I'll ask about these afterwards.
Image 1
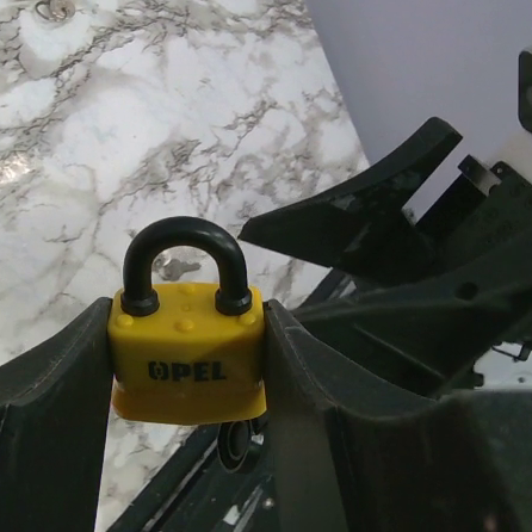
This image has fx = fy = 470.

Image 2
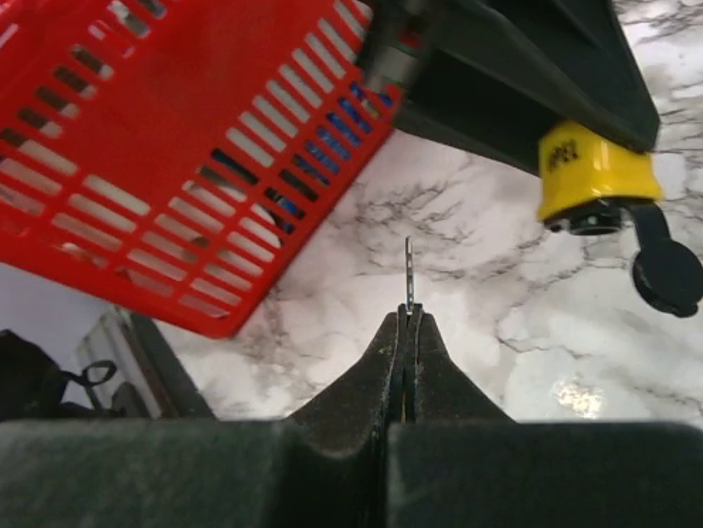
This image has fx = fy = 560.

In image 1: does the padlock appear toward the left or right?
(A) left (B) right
(A)
